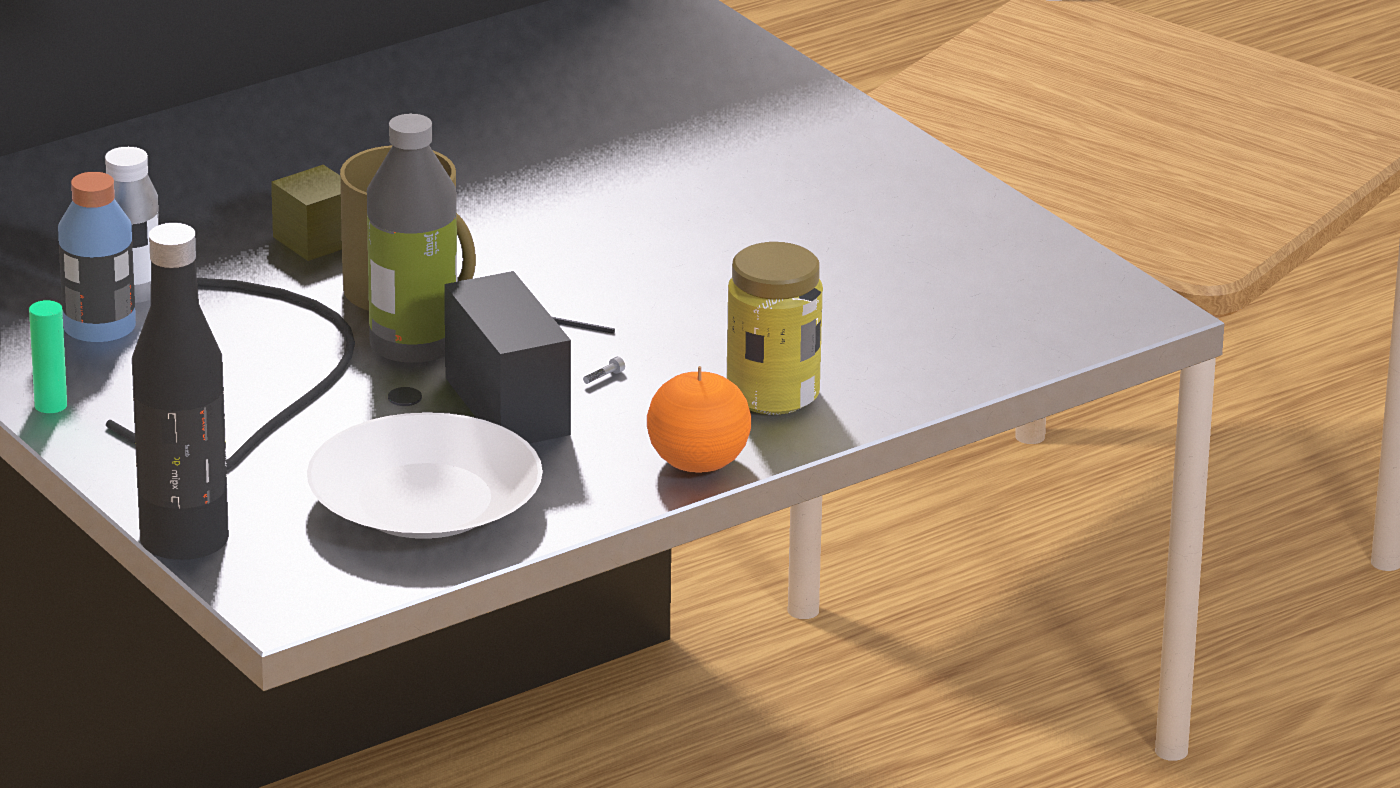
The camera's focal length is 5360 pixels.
**How far is the plate at pixel x=424, y=473 from me, looking through this camera? Answer in a sentence.**
The camera is 3.68 m from the plate at pixel x=424, y=473.

**In three-dimensional space, how far apart are the plate at pixel x=424, y=473 and the cylinder at pixel x=48, y=356? Tell me briefly.**
Best guess: 0.28 m.

**Would you say the cylinder at pixel x=48, y=356 sits under 7.8 m away from the camera? Answer yes or no.**
yes

**How far is the spot at x=1084, y=3 from where the picture was taken? Answer in a sentence.**
I'd say 4.80 m.

**Is it the spot at x=573, y=677 or the block at pixel x=308, y=212 that's farther from the camera? Answer in a sentence.**
The spot at x=573, y=677 is further.

